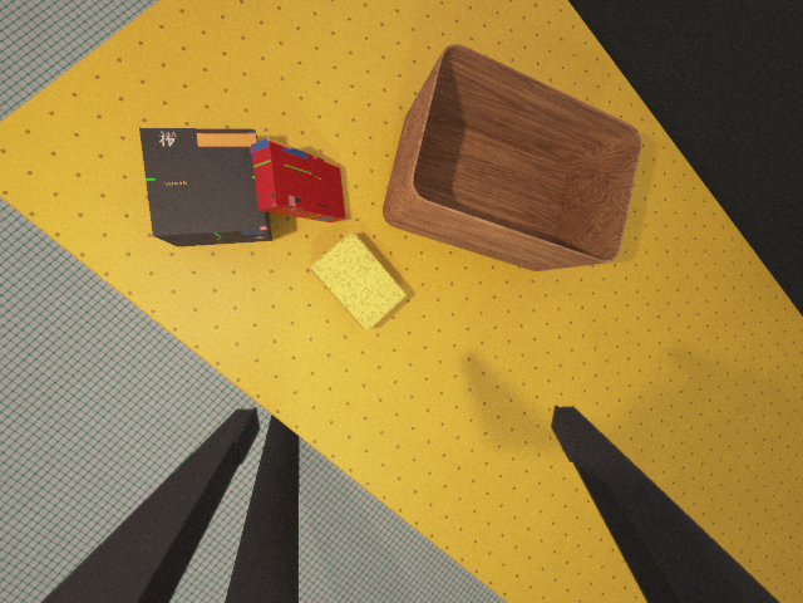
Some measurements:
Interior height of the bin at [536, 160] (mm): 110mm
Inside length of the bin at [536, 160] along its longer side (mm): 223mm
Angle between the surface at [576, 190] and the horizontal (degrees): 90°
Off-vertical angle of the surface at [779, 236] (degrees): 0°
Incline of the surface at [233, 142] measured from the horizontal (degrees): 0°
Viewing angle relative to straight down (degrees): 15°
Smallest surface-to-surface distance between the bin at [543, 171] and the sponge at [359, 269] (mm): 43mm
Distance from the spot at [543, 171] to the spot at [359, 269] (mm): 280mm
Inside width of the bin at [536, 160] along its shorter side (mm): 142mm
